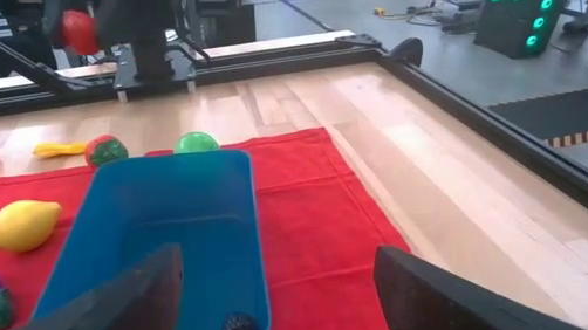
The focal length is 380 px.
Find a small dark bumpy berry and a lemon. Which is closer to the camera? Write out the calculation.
Small dark bumpy berry: pixel (239, 327), depth: about 24.5 cm
Lemon: pixel (24, 222), depth: about 32.2 cm
Compare the depths: 24.5 < 32.2
Closer to the camera: small dark bumpy berry
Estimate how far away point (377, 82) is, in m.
0.576
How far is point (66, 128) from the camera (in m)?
0.535
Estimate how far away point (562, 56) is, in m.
2.852
